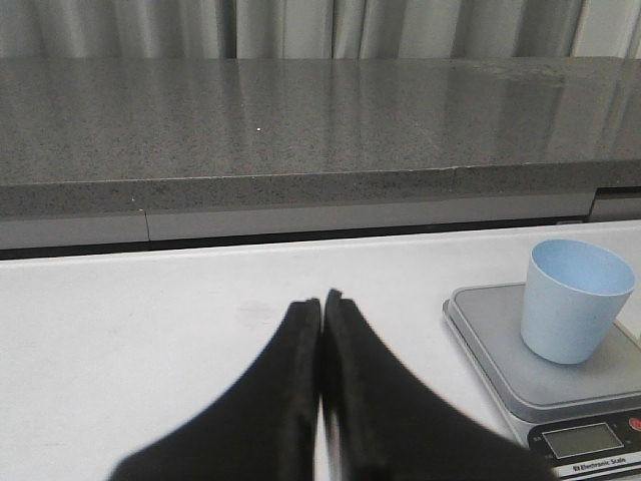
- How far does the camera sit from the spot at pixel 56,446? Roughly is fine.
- 37 cm
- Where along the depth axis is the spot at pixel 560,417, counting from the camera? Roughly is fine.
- 37 cm
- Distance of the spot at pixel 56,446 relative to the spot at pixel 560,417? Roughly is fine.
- 38 cm
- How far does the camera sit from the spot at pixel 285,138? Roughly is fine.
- 67 cm
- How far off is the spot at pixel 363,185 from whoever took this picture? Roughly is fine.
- 59 cm
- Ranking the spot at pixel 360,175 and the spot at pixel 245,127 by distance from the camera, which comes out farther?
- The spot at pixel 245,127
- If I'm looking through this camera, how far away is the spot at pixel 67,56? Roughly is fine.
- 106 cm
